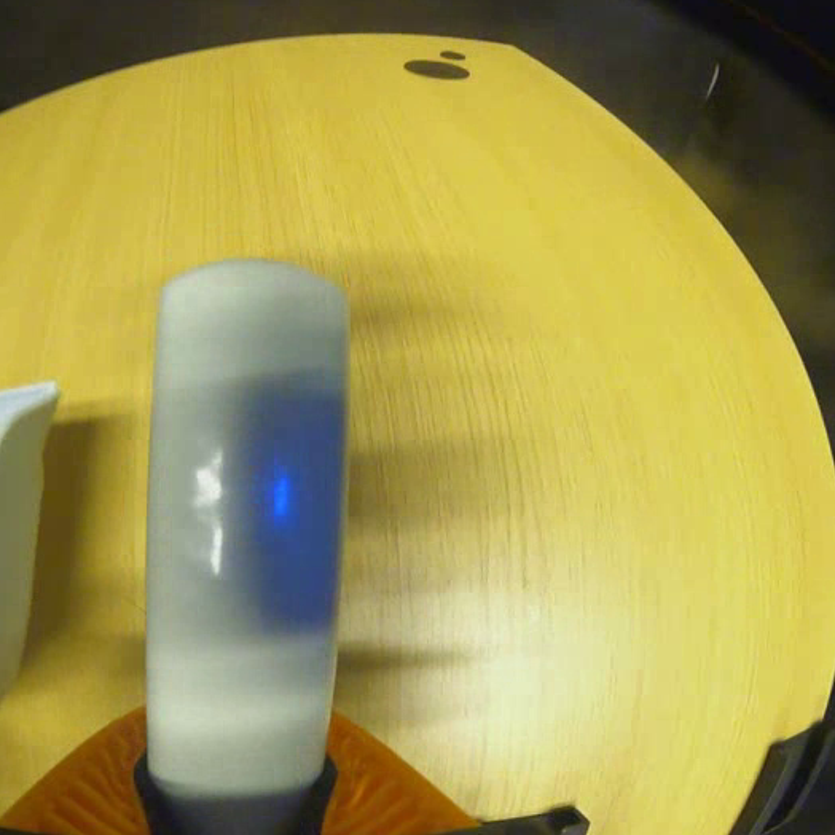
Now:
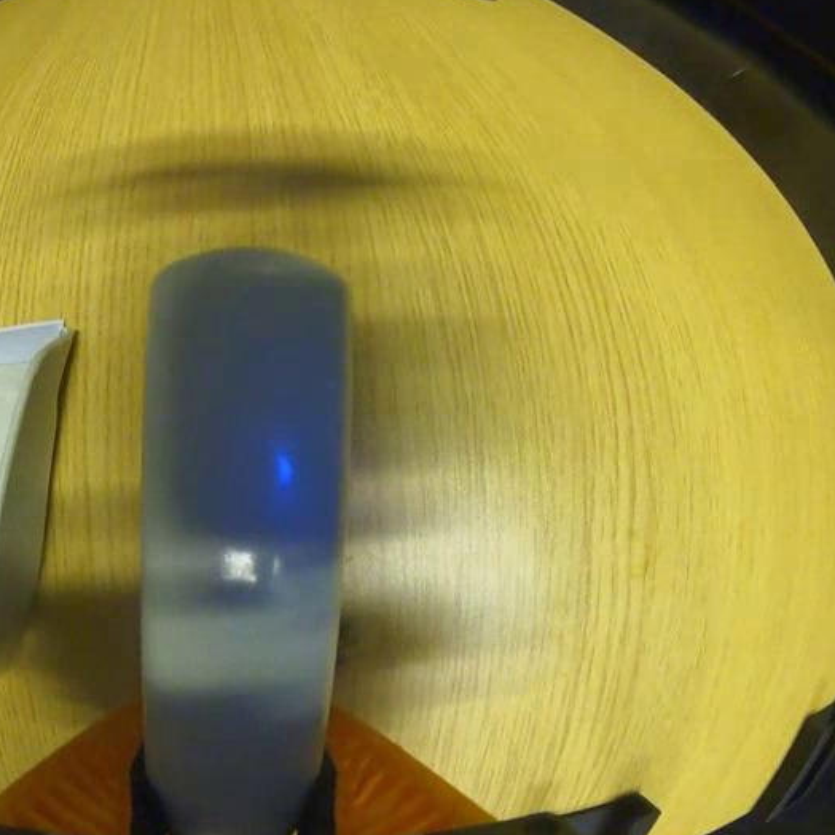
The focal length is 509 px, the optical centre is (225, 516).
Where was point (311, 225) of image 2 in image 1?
hidden
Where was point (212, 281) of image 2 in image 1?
moved
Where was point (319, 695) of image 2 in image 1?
on the gripper
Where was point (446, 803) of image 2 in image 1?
on the gripper
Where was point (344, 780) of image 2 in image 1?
on the gripper
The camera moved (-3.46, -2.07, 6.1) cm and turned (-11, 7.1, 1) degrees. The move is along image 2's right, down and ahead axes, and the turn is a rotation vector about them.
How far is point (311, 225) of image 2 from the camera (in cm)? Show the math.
Match in image 1: hidden, so can't triangulate
Depth ≈ 12.3 cm
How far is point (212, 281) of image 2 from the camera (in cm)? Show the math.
Match in image 1: it moved, so can't triangulate
Depth ≈ 7.4 cm
